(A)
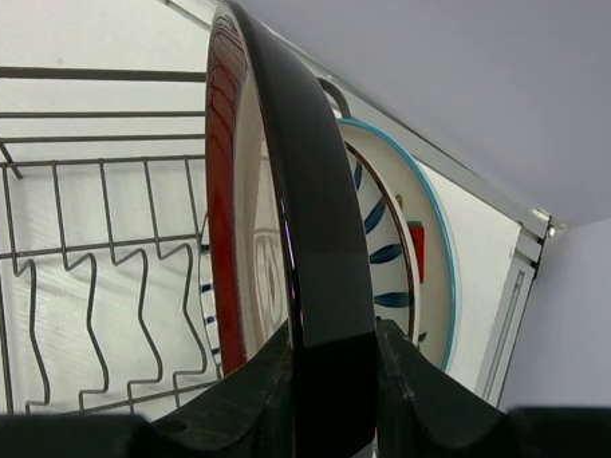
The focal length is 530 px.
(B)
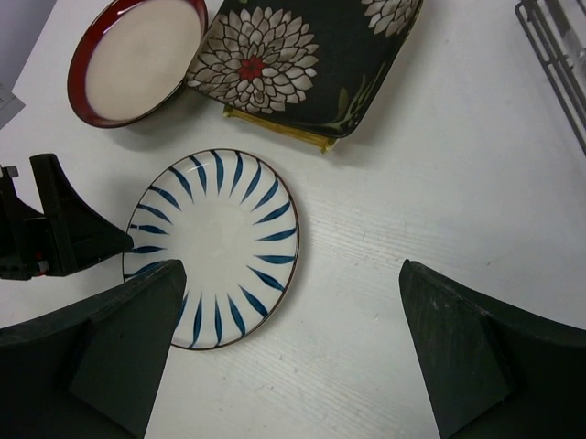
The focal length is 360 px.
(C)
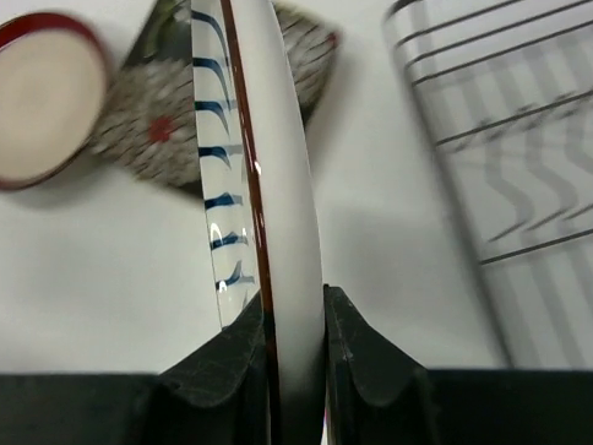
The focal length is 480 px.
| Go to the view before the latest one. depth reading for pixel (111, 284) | 15.9 inches |
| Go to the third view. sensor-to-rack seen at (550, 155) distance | 16.4 inches |
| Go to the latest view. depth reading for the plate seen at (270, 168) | 4.0 inches |
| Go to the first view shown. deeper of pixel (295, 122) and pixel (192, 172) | pixel (192, 172) |
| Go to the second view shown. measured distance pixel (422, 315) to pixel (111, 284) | 14.8 inches |
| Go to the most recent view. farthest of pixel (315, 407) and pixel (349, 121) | pixel (349, 121) |
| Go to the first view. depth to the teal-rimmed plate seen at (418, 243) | 10.3 inches |
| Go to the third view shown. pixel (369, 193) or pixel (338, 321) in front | pixel (338, 321) |
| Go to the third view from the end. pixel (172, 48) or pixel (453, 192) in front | pixel (172, 48) |
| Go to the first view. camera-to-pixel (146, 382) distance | 14.8 inches |
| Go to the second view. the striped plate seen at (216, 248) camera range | 14.4 inches |
